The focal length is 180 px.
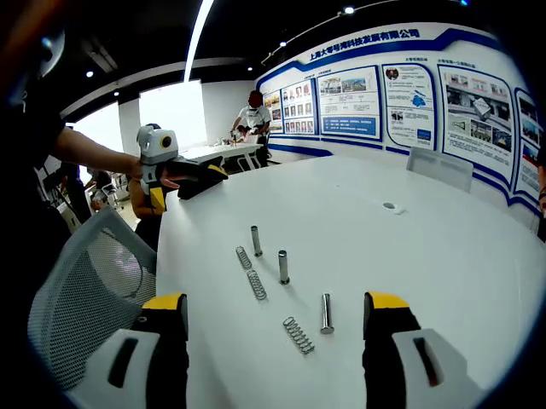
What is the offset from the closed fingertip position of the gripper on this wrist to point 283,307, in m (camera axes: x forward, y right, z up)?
(0.093, 0.006, -0.069)

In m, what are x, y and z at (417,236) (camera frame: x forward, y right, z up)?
(0.312, 0.319, -0.058)

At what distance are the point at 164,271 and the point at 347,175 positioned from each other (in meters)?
0.752

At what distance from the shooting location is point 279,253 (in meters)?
0.235

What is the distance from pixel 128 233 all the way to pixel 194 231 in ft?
0.562

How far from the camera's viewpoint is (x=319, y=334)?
17.5 cm

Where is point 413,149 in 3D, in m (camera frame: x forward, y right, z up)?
(0.789, 0.807, 0.361)

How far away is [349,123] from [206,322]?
108.62 inches

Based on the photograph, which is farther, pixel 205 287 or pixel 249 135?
pixel 249 135

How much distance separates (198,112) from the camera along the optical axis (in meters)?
3.768

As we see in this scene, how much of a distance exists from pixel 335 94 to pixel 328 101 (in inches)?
8.32

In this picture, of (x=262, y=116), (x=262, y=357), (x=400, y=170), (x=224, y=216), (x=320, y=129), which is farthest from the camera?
(x=320, y=129)

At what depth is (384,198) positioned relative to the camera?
0.503 m

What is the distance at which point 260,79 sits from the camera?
3852 millimetres

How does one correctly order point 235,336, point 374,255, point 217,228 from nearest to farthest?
point 235,336
point 374,255
point 217,228

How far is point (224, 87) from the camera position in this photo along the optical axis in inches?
151.56

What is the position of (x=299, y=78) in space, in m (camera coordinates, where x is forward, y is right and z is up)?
(2.726, 0.448, 2.501)

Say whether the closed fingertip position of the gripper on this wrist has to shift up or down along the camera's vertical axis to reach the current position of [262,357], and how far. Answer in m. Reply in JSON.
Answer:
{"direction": "down", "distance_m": 0.104}

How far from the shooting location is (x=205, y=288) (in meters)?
0.253

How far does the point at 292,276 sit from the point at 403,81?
2.366 m

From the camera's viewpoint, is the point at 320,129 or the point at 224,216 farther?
the point at 320,129

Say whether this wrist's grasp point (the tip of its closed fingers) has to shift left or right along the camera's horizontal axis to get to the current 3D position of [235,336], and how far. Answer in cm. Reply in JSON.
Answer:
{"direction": "left", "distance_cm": 5.5}

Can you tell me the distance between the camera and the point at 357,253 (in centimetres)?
30.0

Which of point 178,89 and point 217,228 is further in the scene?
point 178,89

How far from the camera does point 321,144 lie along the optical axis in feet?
9.635

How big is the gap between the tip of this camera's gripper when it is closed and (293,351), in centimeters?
10.4

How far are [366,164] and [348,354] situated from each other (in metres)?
1.018
